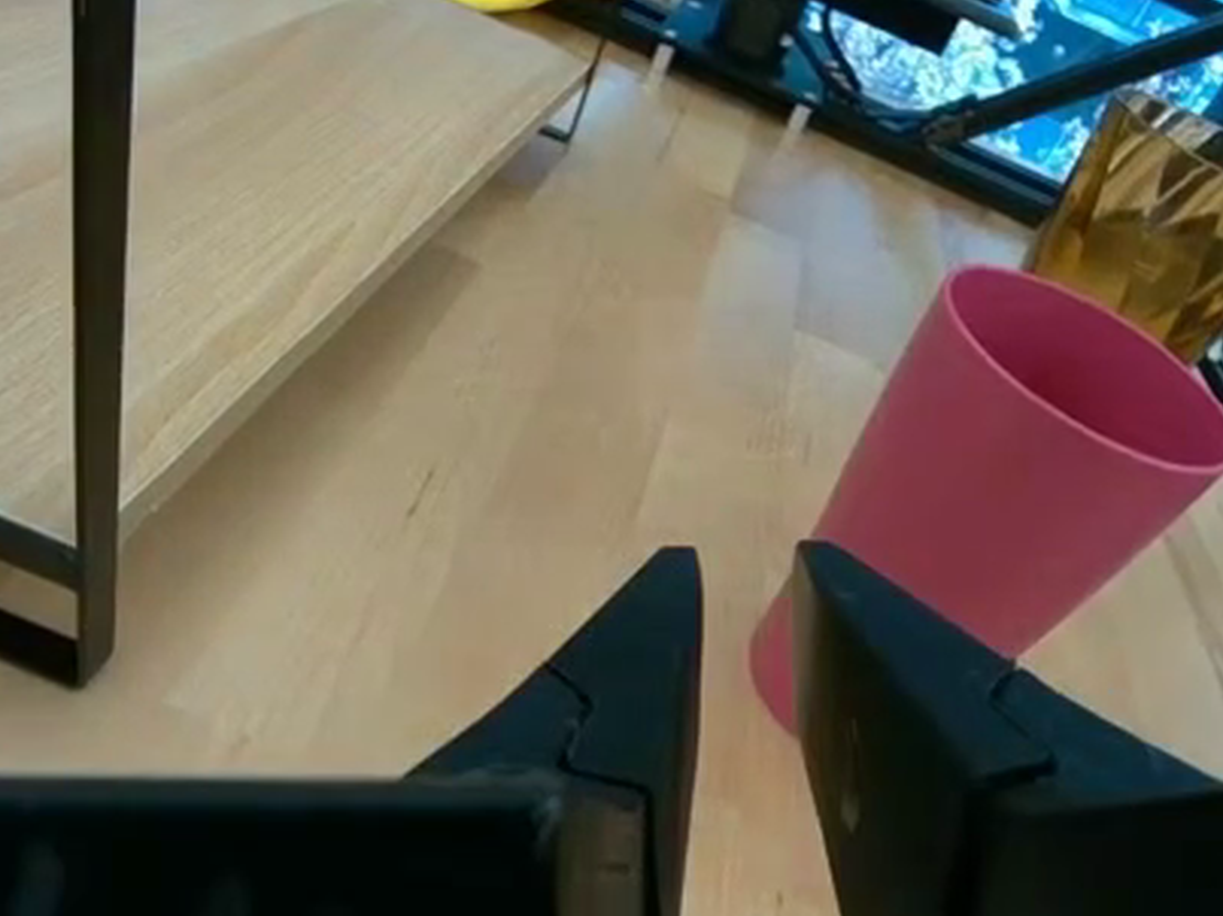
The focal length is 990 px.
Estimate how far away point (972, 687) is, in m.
0.071
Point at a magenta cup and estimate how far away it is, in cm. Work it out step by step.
Location: (1048, 444)
Endpoints: (890, 379), (1147, 541)
Size in pixels = sqrt((1147 - 890)^2 + (541 - 379)^2) = 304 px
Physical size ≈ 6.7 cm
Depth = focal length * physical size / size in pixels = 990 * 6.7 / 304 = 21.8 cm
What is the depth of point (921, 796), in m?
0.067
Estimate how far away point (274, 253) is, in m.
0.297
